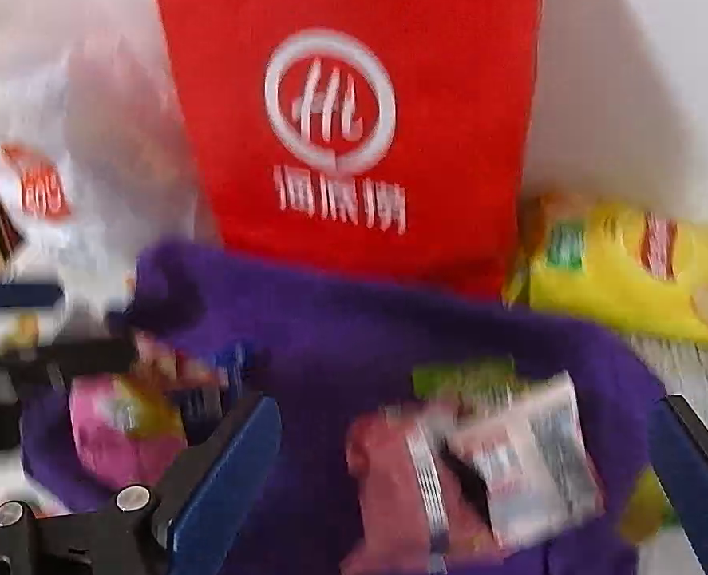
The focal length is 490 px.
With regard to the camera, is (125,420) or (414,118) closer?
(125,420)

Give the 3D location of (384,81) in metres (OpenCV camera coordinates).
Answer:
(0.013, -0.107, 0.241)

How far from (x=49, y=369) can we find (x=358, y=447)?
141 millimetres

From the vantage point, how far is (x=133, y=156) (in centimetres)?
34.7

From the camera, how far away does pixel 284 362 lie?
32.9 cm

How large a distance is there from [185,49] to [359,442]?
0.248 metres

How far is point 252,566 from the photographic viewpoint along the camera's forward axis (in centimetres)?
23.2

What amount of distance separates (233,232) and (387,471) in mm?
233

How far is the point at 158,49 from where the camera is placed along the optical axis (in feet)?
1.239

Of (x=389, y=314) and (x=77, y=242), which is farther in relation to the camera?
(x=77, y=242)

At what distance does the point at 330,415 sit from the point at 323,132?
0.553ft

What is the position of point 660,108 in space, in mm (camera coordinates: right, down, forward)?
(218, -132, 290)

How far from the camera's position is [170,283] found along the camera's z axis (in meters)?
0.361

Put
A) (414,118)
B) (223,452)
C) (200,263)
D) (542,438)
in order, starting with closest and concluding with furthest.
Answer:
(223,452) < (542,438) < (414,118) < (200,263)

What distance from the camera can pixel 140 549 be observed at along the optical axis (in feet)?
0.215

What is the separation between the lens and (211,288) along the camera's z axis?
1.223ft

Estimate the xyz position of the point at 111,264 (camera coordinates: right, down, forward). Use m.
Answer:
(-0.227, -0.018, 0.417)

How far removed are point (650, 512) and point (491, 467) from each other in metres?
0.105

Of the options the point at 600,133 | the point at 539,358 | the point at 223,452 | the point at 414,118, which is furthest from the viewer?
the point at 600,133

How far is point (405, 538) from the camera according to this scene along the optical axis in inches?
7.94

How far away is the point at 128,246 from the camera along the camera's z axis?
38.9 cm

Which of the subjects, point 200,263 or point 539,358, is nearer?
point 539,358

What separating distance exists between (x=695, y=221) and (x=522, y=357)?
0.212 metres
